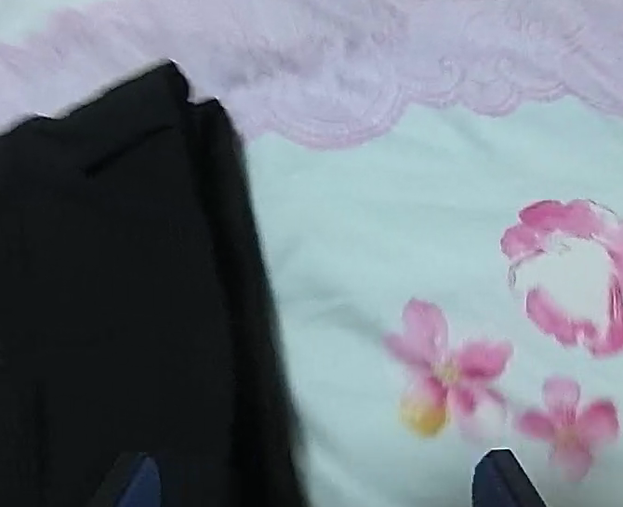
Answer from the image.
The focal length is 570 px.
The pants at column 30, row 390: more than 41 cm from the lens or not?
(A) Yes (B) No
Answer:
B
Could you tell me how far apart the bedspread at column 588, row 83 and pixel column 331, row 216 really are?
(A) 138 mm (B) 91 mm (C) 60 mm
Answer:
A
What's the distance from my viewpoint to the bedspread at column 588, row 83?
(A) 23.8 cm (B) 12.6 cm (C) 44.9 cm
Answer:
A
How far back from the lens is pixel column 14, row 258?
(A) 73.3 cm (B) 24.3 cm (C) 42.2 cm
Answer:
B
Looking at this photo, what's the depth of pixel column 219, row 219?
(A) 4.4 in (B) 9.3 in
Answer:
B
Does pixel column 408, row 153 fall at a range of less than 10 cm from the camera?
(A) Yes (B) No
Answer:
B
